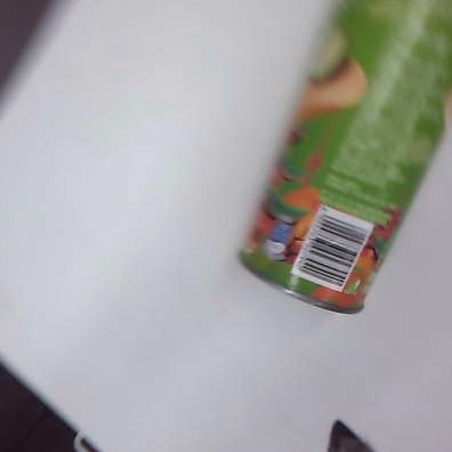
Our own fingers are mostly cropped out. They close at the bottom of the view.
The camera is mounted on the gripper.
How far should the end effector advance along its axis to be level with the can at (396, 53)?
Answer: Close to 14.7 cm.
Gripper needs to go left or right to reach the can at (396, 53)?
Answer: Confirmed: right.
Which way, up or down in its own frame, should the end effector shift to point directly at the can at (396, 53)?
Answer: It's up.
